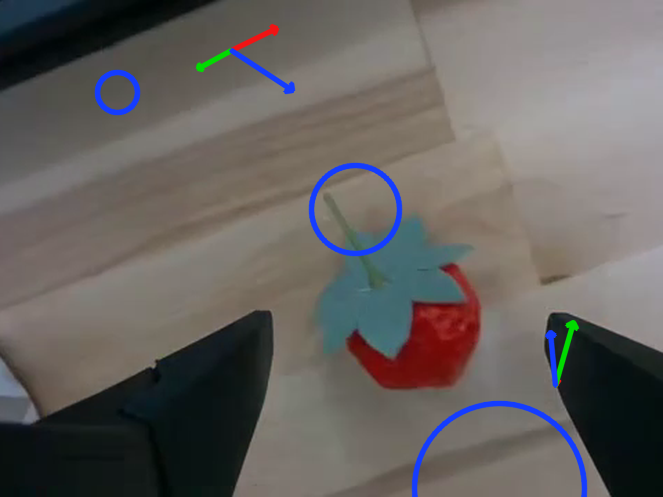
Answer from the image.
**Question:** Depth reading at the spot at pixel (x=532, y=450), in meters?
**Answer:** Around 0.119 m.

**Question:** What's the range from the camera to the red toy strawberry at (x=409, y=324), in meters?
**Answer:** Roughly 0.087 m.

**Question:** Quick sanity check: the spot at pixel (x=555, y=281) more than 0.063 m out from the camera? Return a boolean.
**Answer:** true

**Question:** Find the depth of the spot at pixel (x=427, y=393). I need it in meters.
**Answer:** Around 0.121 m.

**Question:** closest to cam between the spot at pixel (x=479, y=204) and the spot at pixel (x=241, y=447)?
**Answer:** The spot at pixel (x=241, y=447) is closer to the camera.

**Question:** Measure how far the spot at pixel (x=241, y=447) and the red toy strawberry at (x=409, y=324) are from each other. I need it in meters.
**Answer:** I get 0.041 m.

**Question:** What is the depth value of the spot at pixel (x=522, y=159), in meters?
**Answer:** Maybe 0.110 m.

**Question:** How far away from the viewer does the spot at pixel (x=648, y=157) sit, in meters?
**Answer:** Somewhere near 0.106 m.

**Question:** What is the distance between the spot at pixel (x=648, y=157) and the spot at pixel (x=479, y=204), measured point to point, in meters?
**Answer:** About 0.044 m.

